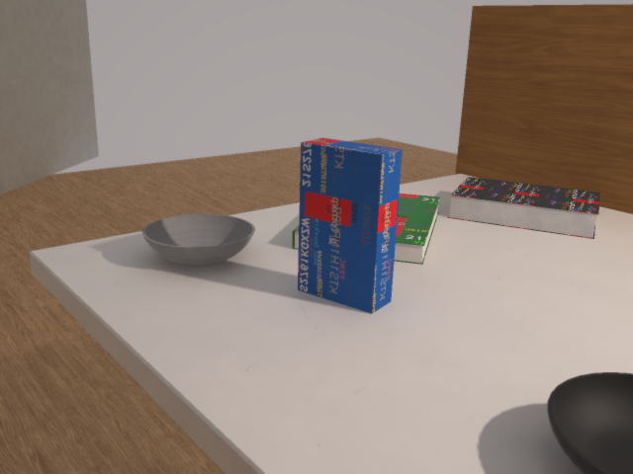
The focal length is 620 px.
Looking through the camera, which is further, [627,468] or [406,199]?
[406,199]

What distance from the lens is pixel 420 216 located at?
0.836m

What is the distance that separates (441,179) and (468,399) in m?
0.746

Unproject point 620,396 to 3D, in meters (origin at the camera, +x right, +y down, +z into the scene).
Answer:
(0.213, 0.112, 0.438)

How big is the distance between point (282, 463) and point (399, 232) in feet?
1.389

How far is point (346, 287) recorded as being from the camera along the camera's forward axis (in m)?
0.610

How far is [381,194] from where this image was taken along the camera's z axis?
1.849 ft

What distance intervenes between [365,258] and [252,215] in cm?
34.7

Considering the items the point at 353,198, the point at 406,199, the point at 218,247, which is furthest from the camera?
the point at 406,199

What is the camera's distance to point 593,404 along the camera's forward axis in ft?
1.421

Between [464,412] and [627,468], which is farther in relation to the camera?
[464,412]

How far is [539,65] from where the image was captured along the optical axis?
3.437ft

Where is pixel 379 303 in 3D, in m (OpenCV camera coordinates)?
(0.061, 0.065, 0.607)

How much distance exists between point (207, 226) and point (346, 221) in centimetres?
25.0

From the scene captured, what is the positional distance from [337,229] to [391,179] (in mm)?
71

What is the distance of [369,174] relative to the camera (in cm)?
56.3

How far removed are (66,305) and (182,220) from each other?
179 millimetres

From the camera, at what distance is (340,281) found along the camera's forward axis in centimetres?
61.2

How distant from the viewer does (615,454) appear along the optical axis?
40.2 centimetres

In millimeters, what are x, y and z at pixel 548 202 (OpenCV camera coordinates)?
(328, -48, 881)

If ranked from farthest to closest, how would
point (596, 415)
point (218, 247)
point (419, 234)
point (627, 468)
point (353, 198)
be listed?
point (419, 234)
point (218, 247)
point (353, 198)
point (596, 415)
point (627, 468)

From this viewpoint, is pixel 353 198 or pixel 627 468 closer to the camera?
pixel 627 468

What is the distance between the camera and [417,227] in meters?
0.789
